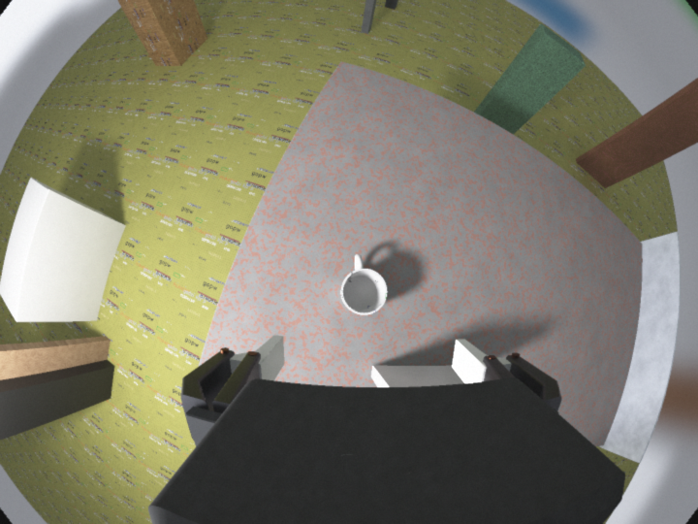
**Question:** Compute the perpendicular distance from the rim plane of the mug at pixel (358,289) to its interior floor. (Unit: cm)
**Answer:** 5.4 centimeters

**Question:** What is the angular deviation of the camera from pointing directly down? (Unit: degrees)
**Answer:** 10 deg

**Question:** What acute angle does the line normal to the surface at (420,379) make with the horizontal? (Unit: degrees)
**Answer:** 0 deg

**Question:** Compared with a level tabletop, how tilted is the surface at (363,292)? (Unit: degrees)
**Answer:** 0 deg

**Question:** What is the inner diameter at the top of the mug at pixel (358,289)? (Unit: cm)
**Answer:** 6.9 centimeters

